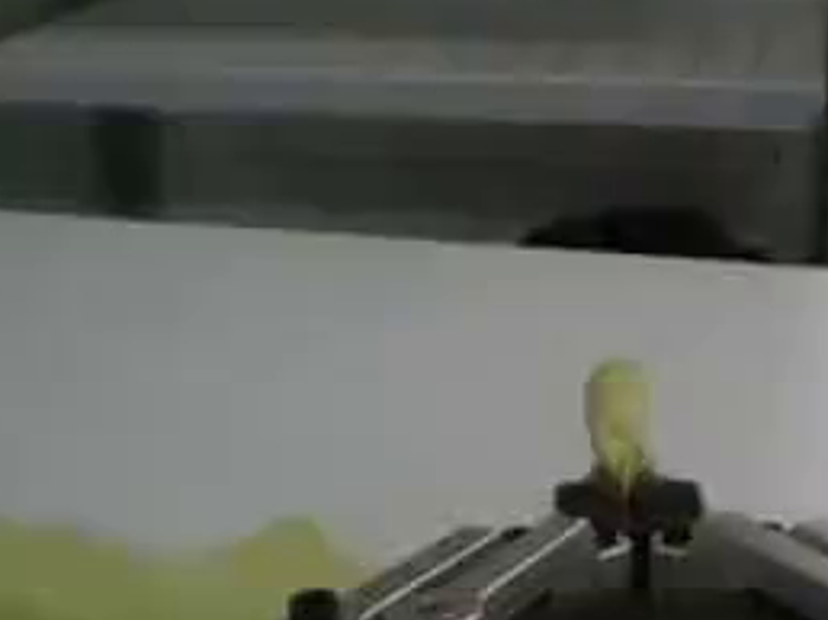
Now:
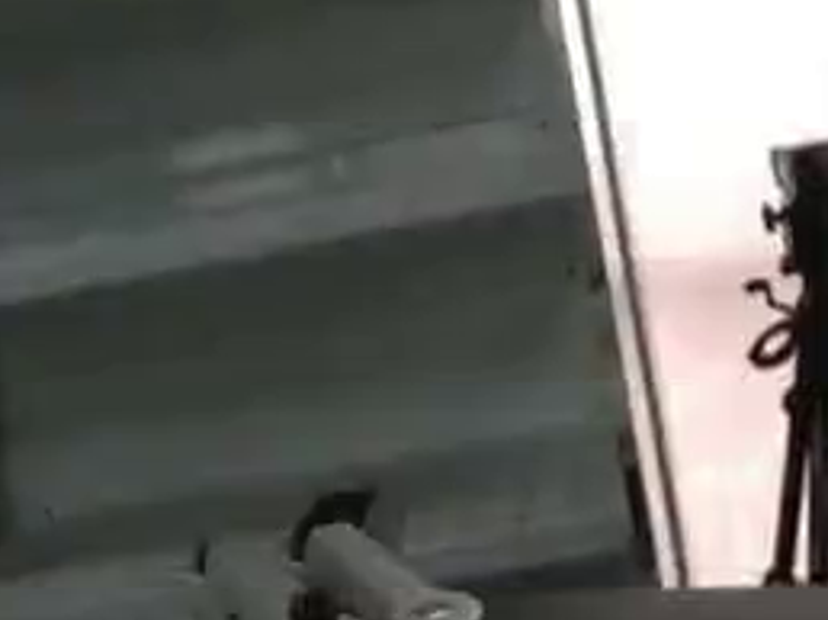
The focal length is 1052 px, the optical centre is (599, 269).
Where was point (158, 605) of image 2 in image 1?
[269, 89]
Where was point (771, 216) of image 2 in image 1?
out of view
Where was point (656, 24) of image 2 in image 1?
out of view
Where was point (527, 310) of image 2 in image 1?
out of view
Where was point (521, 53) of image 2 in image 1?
out of view
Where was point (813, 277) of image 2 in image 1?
out of view
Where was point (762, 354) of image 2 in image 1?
out of view
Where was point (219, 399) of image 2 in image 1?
out of view
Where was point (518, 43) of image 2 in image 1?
out of view
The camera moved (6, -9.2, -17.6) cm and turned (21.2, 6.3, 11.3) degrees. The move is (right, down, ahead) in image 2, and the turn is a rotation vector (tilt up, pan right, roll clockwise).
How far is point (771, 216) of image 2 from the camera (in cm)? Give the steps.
Same point in image 1: out of view, so can't triangulate
Depth: about 121.6 cm
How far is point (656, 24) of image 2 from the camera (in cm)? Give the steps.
Same point in image 1: out of view, so can't triangulate
Depth: about 160.7 cm
